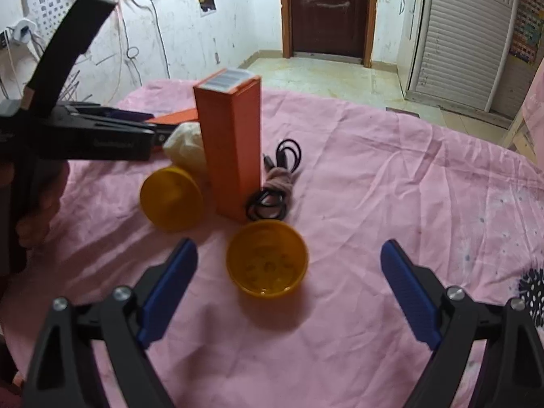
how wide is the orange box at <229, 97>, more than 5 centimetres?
no
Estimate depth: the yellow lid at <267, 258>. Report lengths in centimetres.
14 centimetres
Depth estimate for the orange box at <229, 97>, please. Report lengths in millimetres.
96 millimetres
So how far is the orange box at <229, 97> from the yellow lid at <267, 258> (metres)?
0.09 metres
